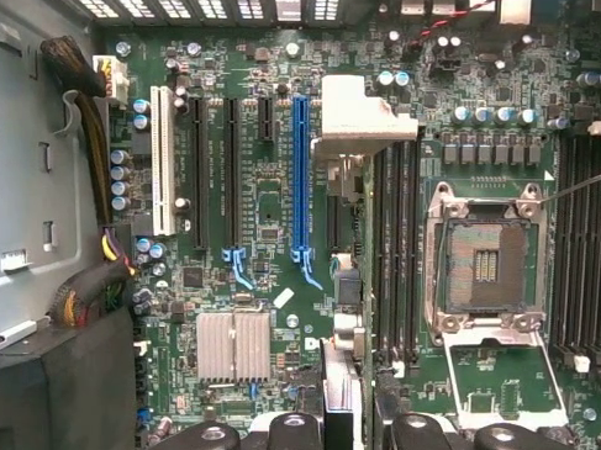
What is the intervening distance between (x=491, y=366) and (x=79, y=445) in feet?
0.785

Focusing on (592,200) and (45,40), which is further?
(592,200)

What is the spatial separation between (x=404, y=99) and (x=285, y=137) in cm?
7.5

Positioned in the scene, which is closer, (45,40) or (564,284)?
(45,40)

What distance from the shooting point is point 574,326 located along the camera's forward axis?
299 millimetres

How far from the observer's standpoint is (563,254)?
29.6 cm

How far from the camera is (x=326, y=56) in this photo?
0.966ft

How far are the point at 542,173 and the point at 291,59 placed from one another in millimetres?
169

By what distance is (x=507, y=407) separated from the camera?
0.306m

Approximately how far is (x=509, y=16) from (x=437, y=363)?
207 millimetres

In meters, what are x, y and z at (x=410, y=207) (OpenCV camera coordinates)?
(0.067, -0.010, 0.295)

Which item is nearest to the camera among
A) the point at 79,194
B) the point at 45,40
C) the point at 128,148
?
the point at 45,40

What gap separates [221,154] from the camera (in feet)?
0.974

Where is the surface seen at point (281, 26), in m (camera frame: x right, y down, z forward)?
(-0.011, -0.118, 0.293)

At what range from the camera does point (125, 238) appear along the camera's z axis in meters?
0.290

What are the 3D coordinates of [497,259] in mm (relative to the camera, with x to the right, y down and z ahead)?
(123, 22, 298)

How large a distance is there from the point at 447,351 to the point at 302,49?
0.652 feet

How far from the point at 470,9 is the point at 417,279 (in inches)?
6.07

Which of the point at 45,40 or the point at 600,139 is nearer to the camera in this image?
the point at 45,40

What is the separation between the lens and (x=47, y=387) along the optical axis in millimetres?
191

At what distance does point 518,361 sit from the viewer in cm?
30.4

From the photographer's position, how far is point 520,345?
11.65 inches

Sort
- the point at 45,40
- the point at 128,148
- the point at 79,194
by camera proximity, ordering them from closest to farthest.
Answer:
the point at 45,40
the point at 79,194
the point at 128,148
